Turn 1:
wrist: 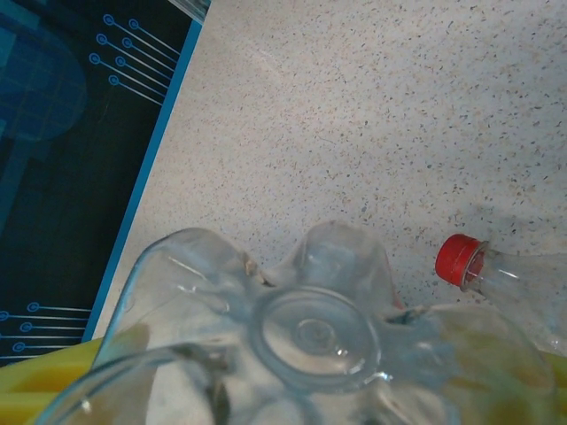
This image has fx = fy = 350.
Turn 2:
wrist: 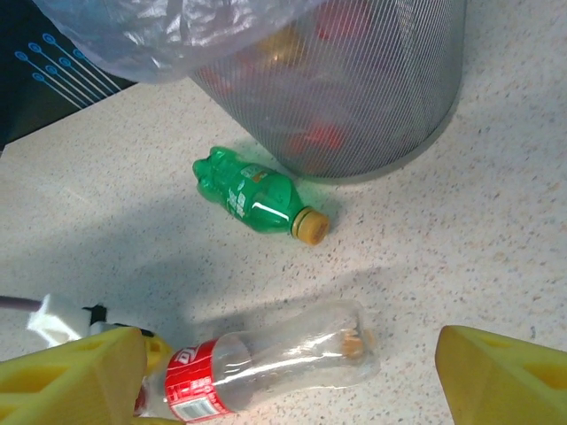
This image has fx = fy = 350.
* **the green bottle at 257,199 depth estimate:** 31.4 cm
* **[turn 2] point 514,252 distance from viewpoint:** 25.8 cm
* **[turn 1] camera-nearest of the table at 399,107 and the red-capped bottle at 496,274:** the red-capped bottle
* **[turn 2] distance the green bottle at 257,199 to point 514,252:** 20.9 cm
